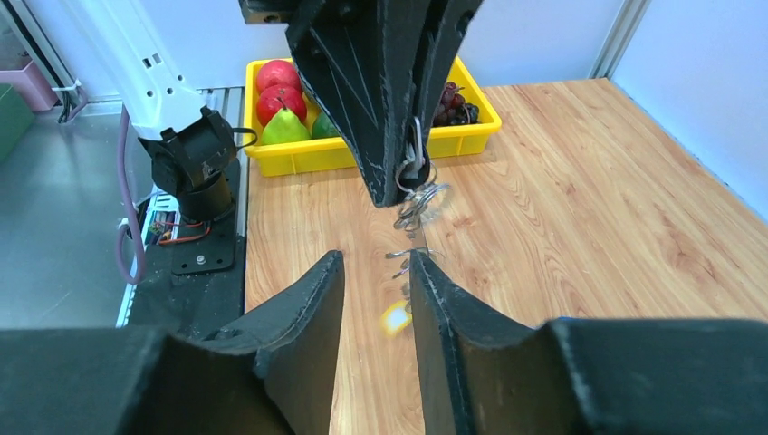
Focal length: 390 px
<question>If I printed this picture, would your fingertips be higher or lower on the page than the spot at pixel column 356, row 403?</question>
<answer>higher</answer>
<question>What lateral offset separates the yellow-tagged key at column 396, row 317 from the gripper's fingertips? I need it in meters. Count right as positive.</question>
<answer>0.023</answer>
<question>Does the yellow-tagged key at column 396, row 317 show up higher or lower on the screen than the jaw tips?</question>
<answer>lower</answer>
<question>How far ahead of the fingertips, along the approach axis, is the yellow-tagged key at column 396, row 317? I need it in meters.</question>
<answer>0.106</answer>
